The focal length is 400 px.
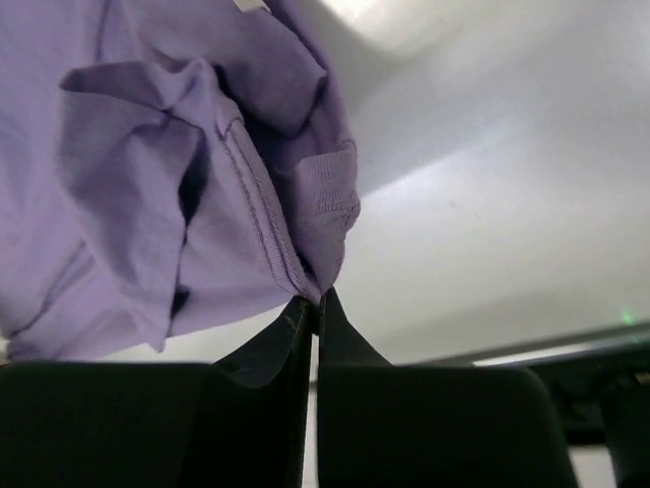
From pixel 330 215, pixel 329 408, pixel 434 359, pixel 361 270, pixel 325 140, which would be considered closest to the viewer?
pixel 329 408

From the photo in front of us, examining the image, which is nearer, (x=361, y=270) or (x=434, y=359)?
(x=361, y=270)

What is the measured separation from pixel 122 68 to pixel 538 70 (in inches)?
6.78

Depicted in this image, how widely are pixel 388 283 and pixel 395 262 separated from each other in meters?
0.02

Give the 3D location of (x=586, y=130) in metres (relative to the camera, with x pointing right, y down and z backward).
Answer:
(0.107, -0.047, -0.167)

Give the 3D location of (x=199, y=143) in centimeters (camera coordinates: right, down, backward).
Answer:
(-6.3, -4.5, -18.5)

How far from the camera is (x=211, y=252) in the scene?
199 millimetres

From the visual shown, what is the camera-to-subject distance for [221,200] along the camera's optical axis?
0.19 meters

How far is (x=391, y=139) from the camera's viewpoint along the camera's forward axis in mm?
198

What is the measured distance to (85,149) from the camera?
0.18 meters

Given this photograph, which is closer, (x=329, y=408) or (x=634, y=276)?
(x=329, y=408)

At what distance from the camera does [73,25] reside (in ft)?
0.59

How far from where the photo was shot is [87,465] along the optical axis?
2.9 cm

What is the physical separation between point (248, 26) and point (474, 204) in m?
0.14

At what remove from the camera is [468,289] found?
24.7cm

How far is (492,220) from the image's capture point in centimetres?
21.0

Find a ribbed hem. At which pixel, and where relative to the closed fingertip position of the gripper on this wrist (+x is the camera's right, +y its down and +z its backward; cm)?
(325,203), offset (0.3, -3.3, 0.2)

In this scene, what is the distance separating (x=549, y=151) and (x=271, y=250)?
13.1 centimetres
